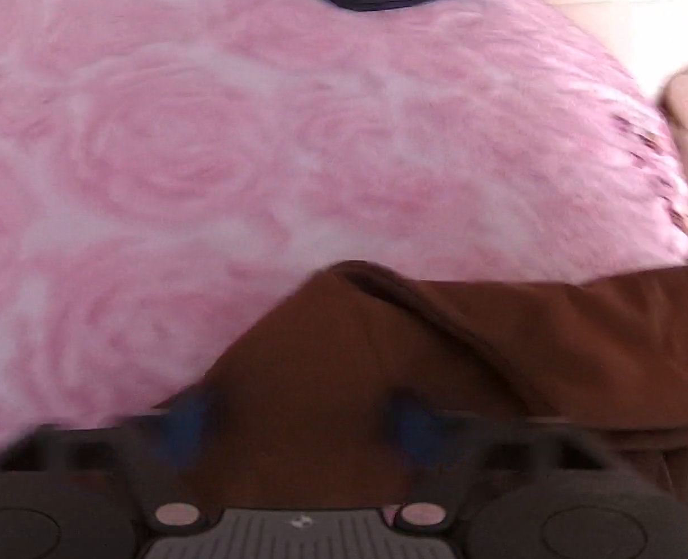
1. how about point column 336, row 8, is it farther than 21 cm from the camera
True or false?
true
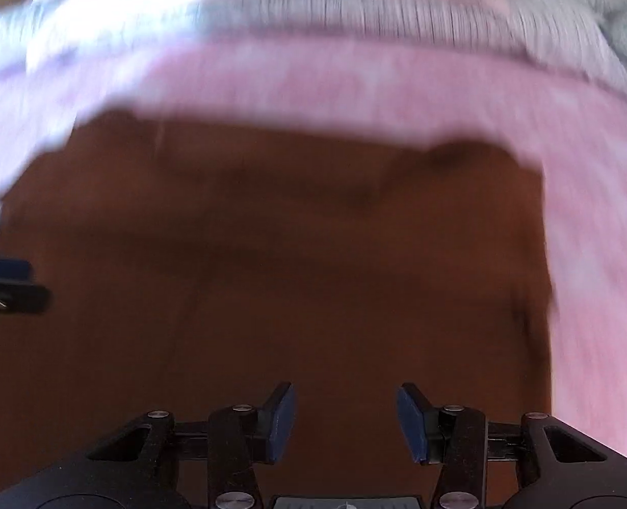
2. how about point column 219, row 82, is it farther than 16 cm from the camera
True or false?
true
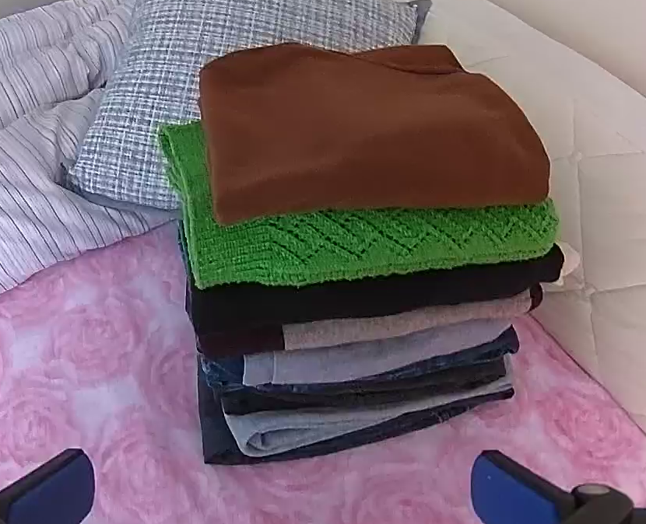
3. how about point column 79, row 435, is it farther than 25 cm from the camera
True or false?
true
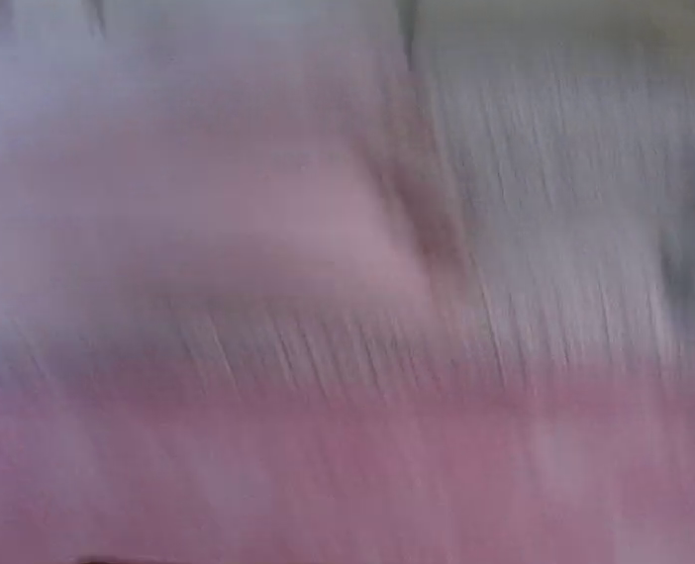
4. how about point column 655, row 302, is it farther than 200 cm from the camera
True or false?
false
